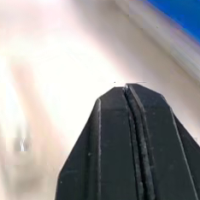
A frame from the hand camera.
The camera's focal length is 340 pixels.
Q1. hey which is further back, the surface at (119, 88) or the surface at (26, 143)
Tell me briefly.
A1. Probably the surface at (26, 143).

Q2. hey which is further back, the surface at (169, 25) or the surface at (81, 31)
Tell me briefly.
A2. Probably the surface at (81, 31).

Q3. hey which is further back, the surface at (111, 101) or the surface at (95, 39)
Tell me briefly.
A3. Probably the surface at (95, 39).

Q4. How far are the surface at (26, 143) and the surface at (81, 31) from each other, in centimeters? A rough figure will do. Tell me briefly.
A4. Around 12 centimeters.

